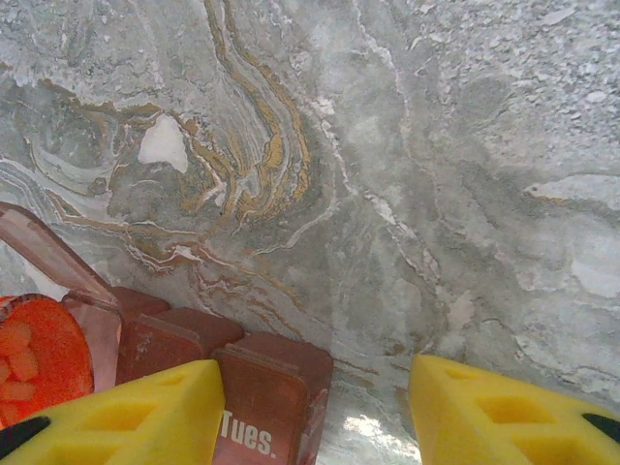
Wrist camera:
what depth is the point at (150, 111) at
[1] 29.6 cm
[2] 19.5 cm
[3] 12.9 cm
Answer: [3]
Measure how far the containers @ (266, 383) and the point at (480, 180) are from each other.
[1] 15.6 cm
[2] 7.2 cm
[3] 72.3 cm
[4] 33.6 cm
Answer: [2]
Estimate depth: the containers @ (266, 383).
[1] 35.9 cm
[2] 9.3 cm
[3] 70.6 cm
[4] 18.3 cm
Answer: [2]
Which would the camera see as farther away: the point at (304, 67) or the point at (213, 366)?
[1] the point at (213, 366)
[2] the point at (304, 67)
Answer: [2]
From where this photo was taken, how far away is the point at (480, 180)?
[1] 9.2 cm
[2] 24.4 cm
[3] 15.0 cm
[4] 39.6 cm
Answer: [1]
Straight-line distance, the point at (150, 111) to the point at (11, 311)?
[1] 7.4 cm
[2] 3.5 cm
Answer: [1]
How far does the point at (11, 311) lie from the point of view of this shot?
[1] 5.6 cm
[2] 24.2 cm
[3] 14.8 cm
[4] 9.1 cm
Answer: [4]
